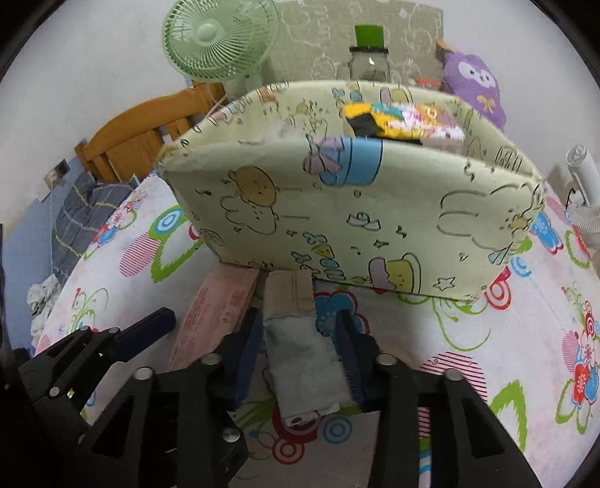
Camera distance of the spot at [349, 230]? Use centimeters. 10.6
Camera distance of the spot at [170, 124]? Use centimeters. 56.7
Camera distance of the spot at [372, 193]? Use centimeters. 8.5
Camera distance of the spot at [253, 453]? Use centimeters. 9.1
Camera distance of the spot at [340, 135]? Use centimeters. 19.6
